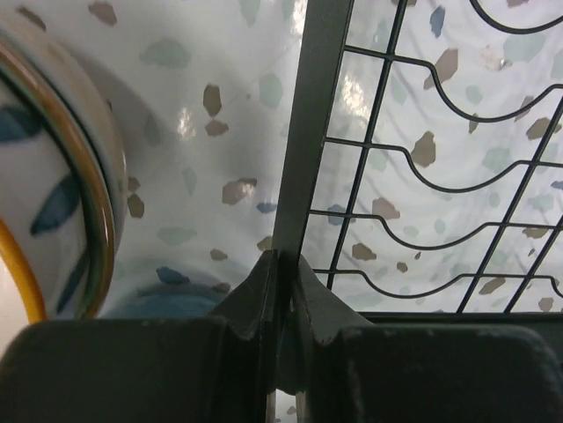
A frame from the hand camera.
Is distance camera to the spot at (21,271) smaller than 4.6cm? No.
Is distance camera to the spot at (354,370) smaller than 2cm? No.
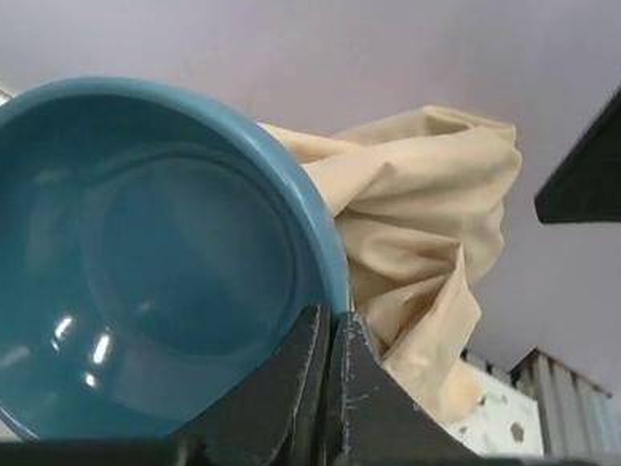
Is distance camera to the spot at (596,83) smaller than 19cm? No.
Is distance camera to the spot at (387,8) smaller than 18cm? No.
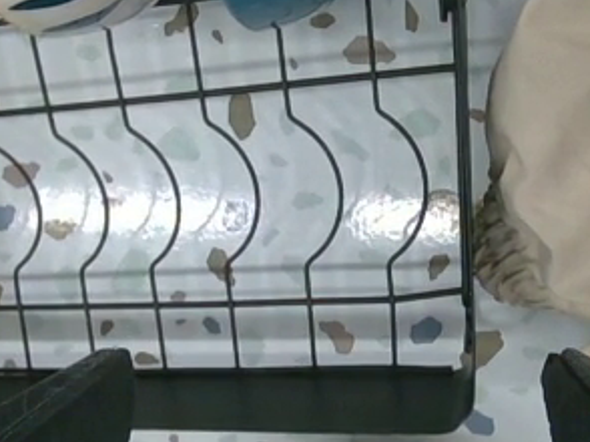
Is distance camera to the spot at (69,438) smaller than 5.2cm? No.
Is distance camera to the spot at (570,175) smaller than 10cm? No.
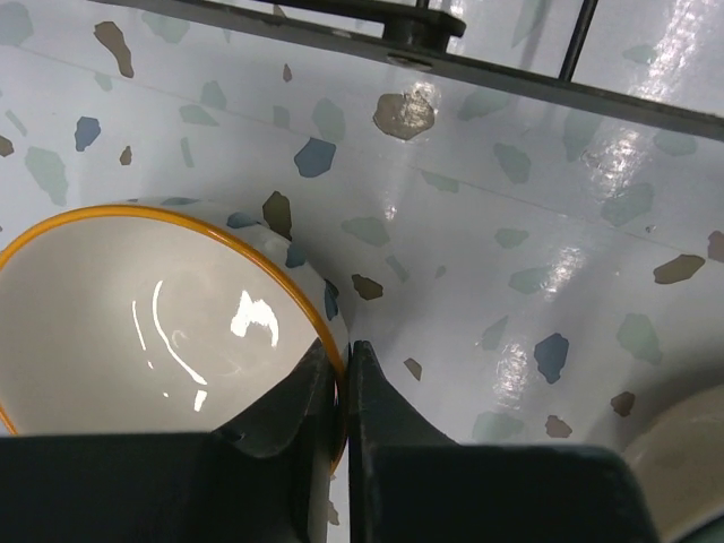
Is distance camera to the spot at (567,328) smaller than 30cm? Yes.
Is distance camera to the spot at (601,41) smaller than 20cm? Yes.
